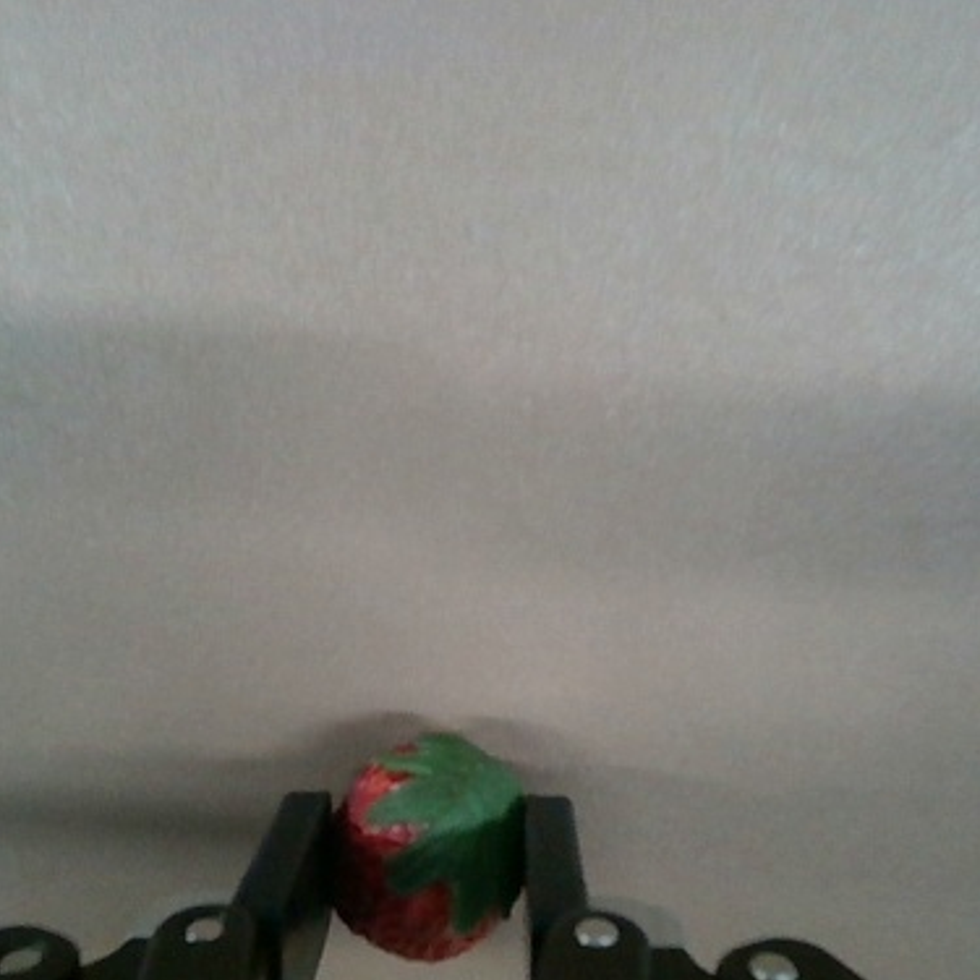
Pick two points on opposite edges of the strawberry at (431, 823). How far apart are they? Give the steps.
True size: about 3.3 cm
Edge pixels: (427, 960), (434, 733)
Size in pixels = sqrt((434 - 427)^2 + (960 - 733)^2) = 227 px
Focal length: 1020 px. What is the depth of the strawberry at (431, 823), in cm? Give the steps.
Distance from the camera = focal length * true size / size in pixels = 1020 * 3.3 / 227 = 14.8 cm
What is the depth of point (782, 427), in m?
0.159
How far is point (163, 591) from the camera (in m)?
0.160
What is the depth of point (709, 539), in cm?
16.2
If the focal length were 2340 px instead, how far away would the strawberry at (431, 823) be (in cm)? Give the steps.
Distance from the camera = focal length * true size / size in pixels = 2340 * 3.3 / 227 = 34.0 cm
